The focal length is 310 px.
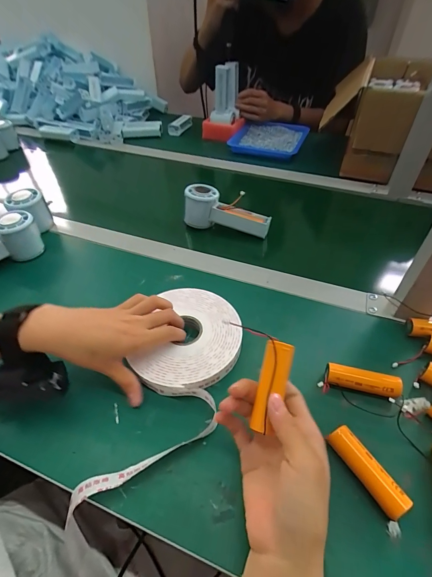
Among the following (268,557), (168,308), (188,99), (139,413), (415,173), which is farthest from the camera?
(188,99)

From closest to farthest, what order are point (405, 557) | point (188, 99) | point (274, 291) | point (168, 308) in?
point (405, 557)
point (168, 308)
point (274, 291)
point (188, 99)

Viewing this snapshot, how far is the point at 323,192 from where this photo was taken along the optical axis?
66.0 centimetres

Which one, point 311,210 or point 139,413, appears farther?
point 311,210

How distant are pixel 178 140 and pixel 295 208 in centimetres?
38.4

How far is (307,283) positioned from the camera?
436 mm

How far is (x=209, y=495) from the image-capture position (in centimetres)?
26.2

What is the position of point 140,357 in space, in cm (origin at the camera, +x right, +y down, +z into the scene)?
(-8.2, 7.4, 33.3)

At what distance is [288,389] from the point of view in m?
0.268

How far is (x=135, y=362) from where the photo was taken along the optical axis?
12.96 inches

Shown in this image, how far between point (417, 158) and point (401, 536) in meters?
0.609

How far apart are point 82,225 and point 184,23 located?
0.665 meters

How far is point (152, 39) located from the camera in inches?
37.31

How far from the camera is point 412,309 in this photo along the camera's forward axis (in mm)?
366

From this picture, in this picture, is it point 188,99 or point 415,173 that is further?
point 188,99

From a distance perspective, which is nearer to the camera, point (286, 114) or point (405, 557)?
point (405, 557)

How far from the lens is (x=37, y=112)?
0.877m

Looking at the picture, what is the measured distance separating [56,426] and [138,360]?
103mm

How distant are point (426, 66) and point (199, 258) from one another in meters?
0.805

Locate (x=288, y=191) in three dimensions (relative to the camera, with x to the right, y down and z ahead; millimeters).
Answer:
(163, -216, 688)

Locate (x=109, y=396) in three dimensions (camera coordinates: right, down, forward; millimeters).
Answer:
(-112, 114, 325)

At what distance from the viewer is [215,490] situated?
264 mm

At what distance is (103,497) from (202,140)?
2.634ft
